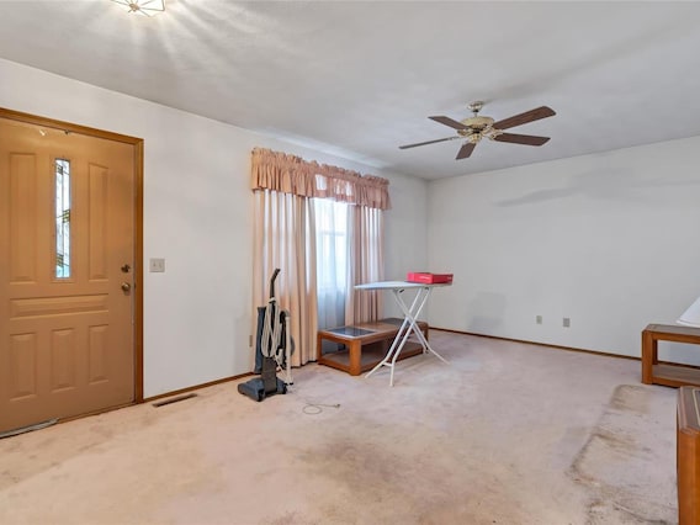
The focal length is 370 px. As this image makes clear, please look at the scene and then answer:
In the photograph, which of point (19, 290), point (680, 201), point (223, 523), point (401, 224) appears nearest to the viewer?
point (223, 523)

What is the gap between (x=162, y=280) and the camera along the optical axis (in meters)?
2.96

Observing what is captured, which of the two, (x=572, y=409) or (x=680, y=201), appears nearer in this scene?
(x=572, y=409)

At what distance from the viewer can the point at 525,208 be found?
512 cm

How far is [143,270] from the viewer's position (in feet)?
9.37

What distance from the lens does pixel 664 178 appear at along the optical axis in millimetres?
4145

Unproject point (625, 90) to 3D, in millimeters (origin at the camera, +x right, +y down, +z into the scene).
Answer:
(2047, -1283, 2837)

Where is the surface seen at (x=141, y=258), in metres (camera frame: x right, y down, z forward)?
(-1.65, -0.03, 2.84)

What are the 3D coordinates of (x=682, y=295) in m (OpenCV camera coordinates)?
(3.52, 0.35, 4.07)

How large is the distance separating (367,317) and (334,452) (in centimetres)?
267

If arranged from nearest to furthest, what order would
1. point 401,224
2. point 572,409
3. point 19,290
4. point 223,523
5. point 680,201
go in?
point 223,523, point 19,290, point 572,409, point 680,201, point 401,224

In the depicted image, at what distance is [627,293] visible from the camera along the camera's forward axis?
437 cm

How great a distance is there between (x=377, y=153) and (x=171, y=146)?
2.31 metres

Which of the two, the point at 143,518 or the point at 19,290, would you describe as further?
the point at 19,290

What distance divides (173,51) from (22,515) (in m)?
2.51

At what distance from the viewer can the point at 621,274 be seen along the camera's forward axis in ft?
14.4

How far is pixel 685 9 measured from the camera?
1.93m

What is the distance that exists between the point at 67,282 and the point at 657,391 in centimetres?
480

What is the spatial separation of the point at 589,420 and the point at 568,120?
2547 mm

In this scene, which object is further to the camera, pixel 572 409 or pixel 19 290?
pixel 572 409

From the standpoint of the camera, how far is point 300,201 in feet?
13.0

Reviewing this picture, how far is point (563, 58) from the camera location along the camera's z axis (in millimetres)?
2367

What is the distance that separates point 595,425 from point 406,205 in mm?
3725
